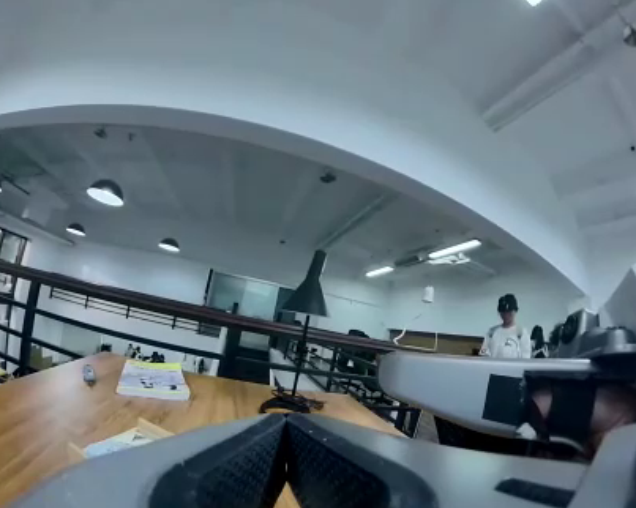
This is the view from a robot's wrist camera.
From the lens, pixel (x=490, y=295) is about 505 centimeters away.
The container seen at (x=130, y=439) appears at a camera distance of 18 centimeters.
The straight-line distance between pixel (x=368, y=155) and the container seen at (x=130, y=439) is 175 centimeters.
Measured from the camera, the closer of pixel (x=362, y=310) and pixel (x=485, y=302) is pixel (x=485, y=302).
